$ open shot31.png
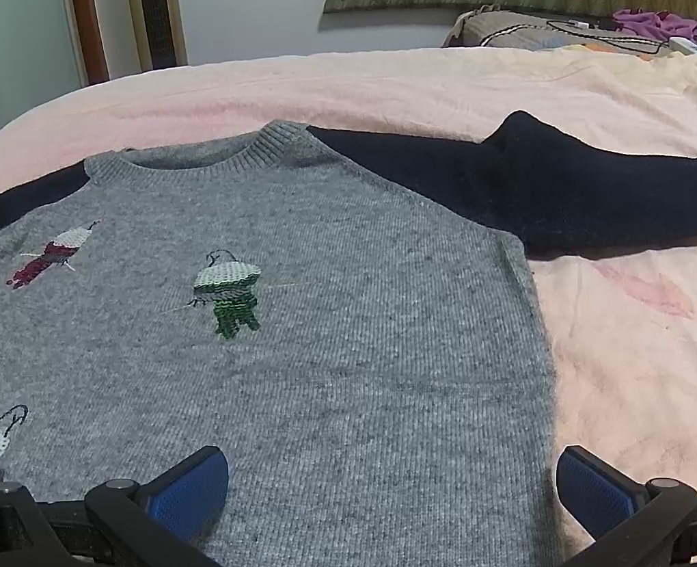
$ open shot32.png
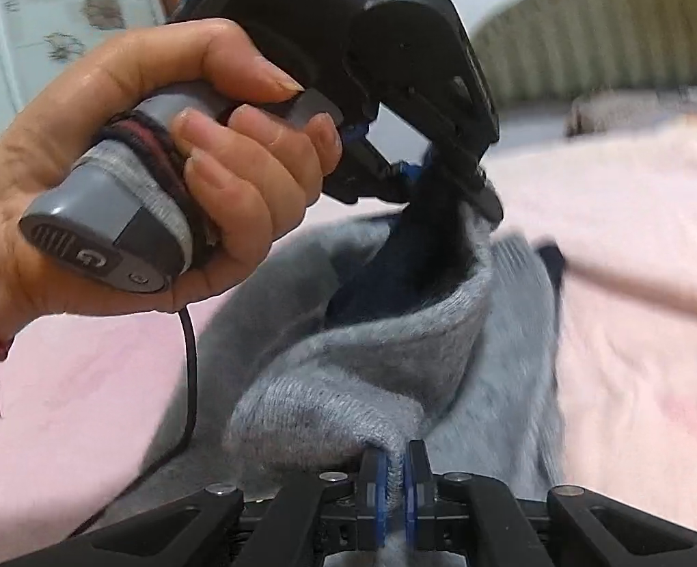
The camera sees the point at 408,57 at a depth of 20 centimeters.
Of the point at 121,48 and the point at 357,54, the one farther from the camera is the point at 357,54.
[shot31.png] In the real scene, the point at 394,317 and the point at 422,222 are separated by 8 centimeters, point to point.
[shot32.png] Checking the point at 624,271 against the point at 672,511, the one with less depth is the point at 672,511.
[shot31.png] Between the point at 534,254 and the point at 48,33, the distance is 154 centimeters.
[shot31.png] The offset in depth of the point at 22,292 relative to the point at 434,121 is -14 centimeters.
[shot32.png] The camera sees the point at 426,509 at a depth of 9 centimeters.
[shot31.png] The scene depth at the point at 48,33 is 118 centimeters.
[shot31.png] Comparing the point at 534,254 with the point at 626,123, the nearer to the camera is the point at 534,254.
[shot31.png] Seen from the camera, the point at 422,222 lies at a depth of 28 centimeters.
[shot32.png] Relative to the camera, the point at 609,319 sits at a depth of 25 centimeters.
